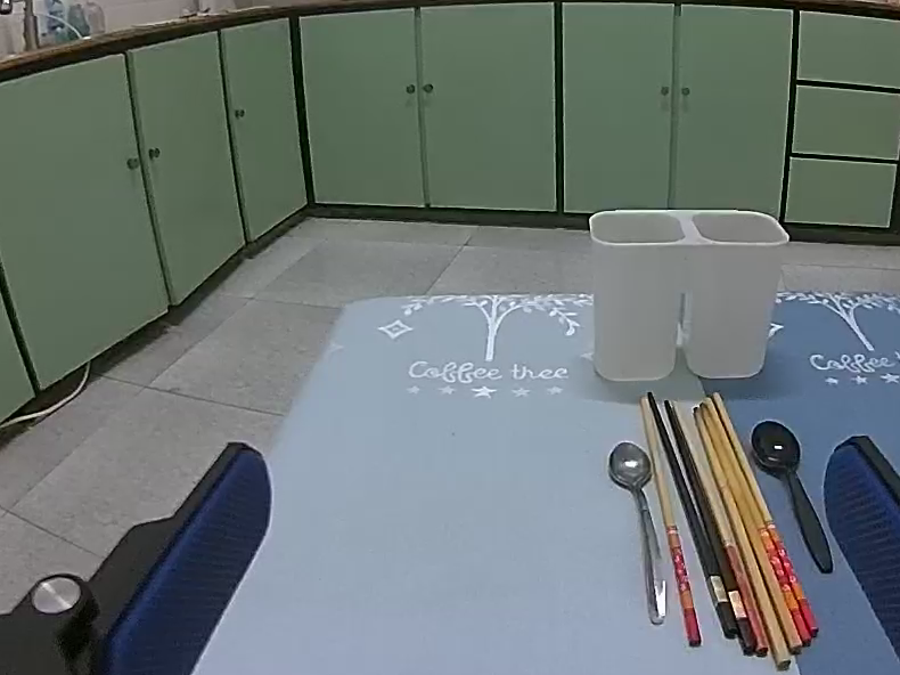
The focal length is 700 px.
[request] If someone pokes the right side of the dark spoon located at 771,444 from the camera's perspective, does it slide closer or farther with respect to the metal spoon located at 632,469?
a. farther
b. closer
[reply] b.
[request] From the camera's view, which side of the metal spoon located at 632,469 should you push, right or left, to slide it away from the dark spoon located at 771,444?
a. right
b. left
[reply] a.
